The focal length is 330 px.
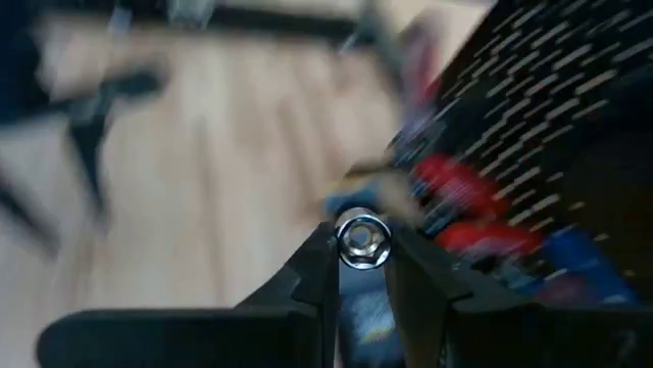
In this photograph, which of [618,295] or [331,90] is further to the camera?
[331,90]

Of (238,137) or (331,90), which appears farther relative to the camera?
(331,90)

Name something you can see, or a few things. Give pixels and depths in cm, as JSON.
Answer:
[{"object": "small shiny socket", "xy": [359, 239], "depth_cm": 9.5}]

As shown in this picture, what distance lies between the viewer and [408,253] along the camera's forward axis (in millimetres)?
82

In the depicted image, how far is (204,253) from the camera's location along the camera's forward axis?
1.027 feet

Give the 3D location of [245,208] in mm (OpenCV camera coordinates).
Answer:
(-84, 25, 352)

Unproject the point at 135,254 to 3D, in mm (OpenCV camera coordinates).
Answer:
(-169, 62, 294)

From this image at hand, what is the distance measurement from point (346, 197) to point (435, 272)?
12.12 inches

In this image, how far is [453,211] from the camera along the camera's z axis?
0.962ft

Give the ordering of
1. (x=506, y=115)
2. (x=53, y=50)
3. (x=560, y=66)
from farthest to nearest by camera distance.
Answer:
(x=53, y=50), (x=506, y=115), (x=560, y=66)

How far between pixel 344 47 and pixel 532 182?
0.414m

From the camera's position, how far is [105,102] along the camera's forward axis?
0.217 m

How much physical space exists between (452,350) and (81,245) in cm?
32.4

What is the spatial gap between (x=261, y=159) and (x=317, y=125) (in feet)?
0.333

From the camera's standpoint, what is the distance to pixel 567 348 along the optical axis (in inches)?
1.42

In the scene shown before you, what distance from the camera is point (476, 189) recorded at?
0.904ft

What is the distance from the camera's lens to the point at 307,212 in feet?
1.223

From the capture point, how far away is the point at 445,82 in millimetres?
333
